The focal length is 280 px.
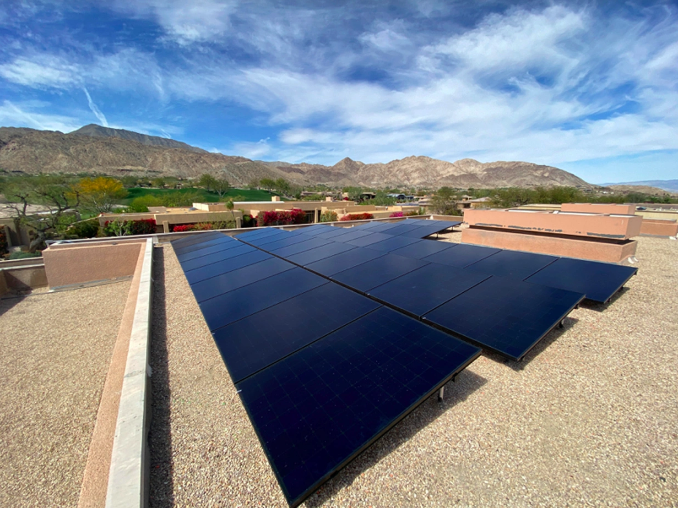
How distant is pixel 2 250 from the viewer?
26.8 meters

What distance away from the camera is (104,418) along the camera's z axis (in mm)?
3945

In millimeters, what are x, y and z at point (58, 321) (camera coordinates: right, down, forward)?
(-10236, 2458, 10240)

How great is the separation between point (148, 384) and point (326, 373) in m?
3.37

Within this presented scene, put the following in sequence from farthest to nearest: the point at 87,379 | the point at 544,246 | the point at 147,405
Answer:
the point at 544,246
the point at 87,379
the point at 147,405

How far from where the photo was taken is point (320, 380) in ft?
10.9

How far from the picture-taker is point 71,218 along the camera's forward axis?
30.8 meters

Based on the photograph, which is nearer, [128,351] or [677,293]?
[128,351]

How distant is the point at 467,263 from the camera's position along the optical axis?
289 inches

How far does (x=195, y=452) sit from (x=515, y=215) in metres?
14.9

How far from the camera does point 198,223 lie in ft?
84.6

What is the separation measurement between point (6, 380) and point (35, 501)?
4.78 m

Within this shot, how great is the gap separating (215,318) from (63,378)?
5.44 meters

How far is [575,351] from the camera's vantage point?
5269 millimetres

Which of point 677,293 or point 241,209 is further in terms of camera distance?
point 241,209

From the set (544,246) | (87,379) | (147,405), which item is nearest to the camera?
(147,405)

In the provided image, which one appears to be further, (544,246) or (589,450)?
(544,246)

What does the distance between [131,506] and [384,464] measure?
259 cm

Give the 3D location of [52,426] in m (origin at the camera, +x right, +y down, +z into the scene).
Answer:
(-5.75, 3.46, 5.63)

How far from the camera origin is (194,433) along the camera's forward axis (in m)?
3.90

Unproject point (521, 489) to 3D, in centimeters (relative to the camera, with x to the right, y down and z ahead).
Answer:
(192, 248, 295)

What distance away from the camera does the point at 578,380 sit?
178 inches

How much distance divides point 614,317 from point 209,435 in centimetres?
866
